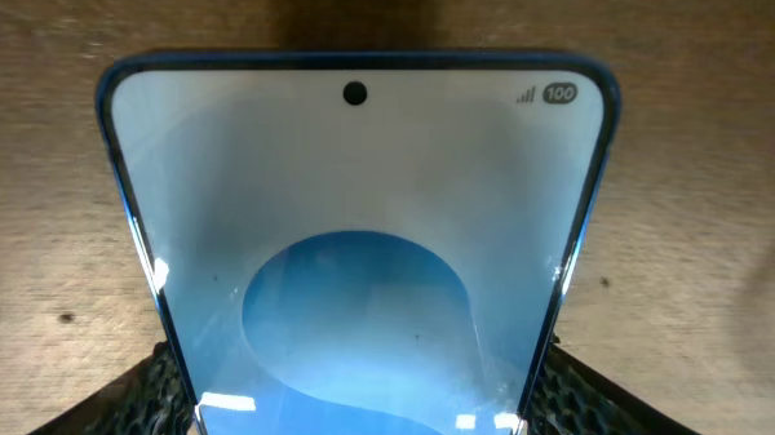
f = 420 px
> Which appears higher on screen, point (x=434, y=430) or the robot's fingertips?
In the photo, the robot's fingertips appear higher than point (x=434, y=430).
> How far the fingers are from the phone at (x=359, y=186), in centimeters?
The phone at (x=359, y=186) is 4.6 centimeters away.
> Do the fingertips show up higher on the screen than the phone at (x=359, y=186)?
No.
